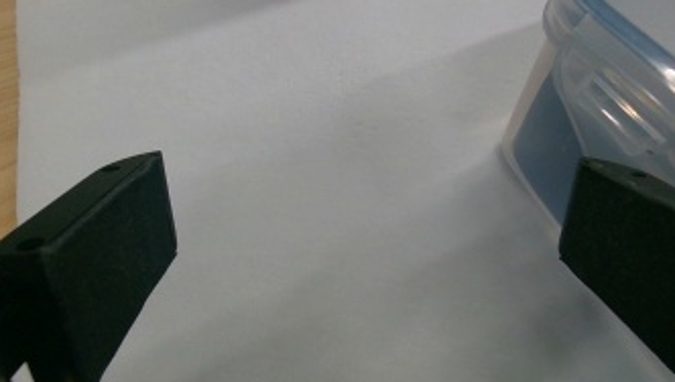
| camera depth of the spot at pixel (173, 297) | 133 millimeters. |
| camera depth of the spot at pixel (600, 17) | 96 millimeters. |
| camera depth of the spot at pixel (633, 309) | 78 millimeters. |
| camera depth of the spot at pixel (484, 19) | 195 millimeters. |
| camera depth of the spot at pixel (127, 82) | 180 millimeters. |
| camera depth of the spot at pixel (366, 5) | 201 millimeters. |
